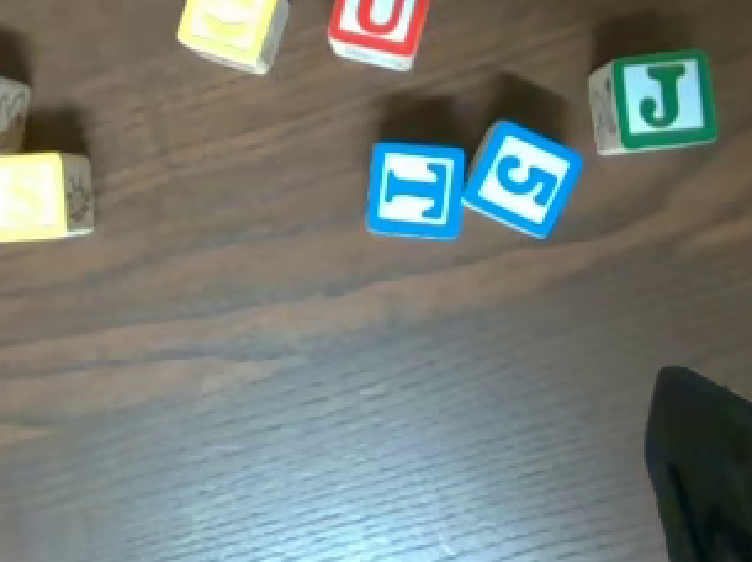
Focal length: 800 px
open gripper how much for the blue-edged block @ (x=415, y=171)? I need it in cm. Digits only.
2.9

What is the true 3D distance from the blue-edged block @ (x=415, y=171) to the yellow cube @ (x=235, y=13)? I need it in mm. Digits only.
82

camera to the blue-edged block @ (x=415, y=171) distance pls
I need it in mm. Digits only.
266

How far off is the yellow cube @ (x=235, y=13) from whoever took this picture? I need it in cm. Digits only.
27.7

